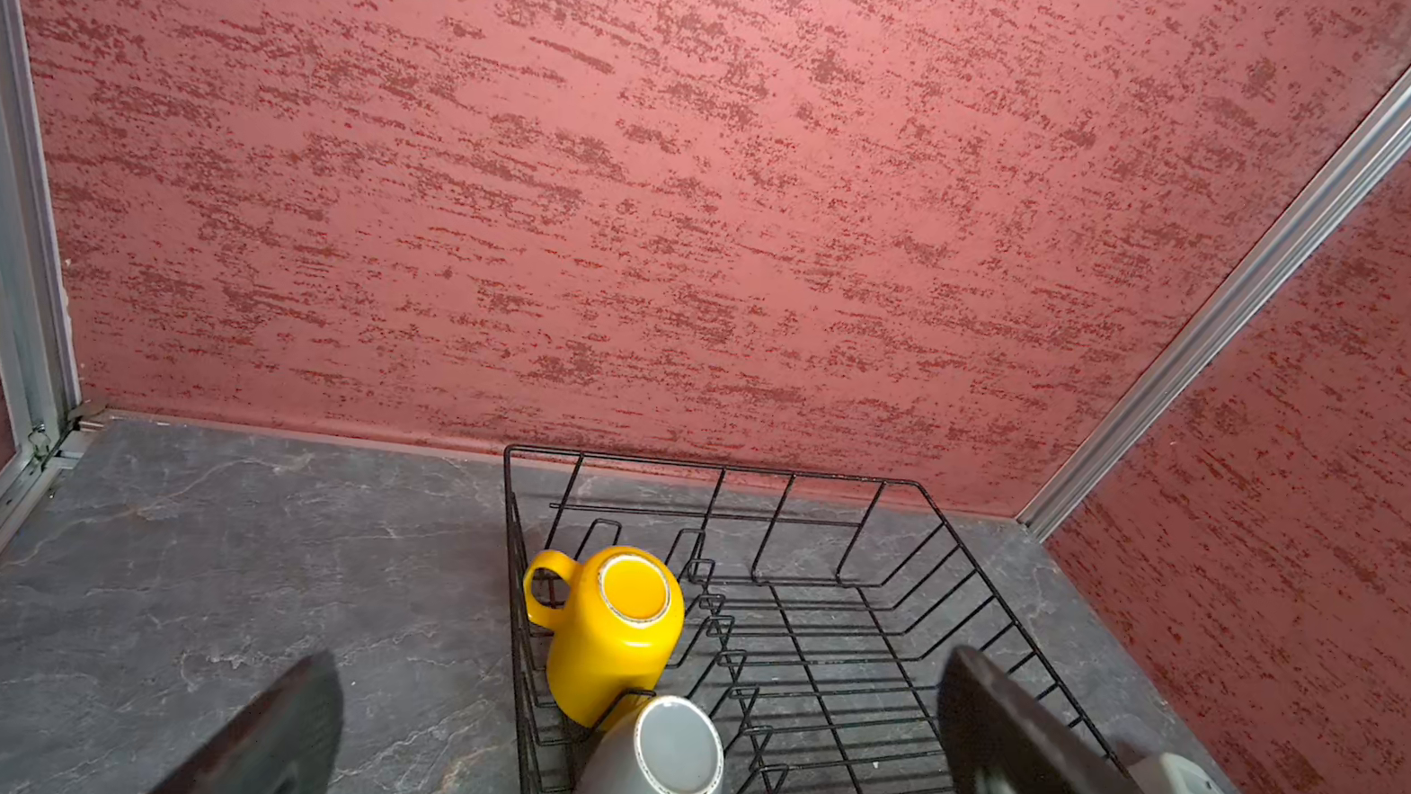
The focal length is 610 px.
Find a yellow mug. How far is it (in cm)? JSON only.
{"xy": [617, 620], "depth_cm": 39.0}
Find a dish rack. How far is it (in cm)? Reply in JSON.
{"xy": [838, 586], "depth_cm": 66.2}
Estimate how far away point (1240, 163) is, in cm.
63.8
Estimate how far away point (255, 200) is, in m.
0.476
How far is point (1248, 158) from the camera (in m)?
0.637
